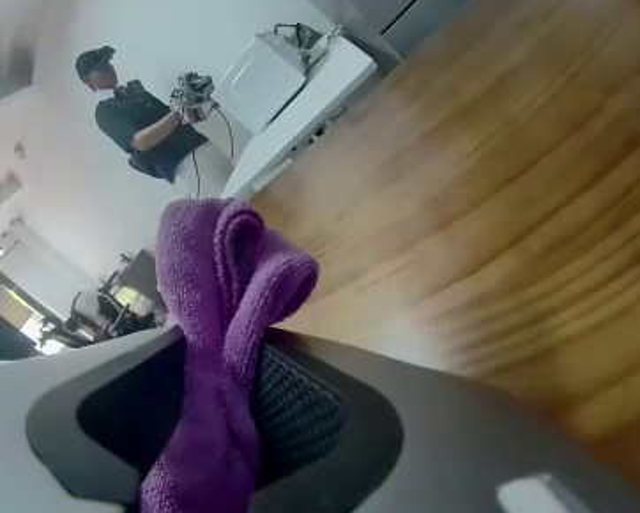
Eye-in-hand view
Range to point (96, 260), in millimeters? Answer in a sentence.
The camera is separated from point (96, 260) by 2924 millimeters.
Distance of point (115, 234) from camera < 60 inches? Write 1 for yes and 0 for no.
0
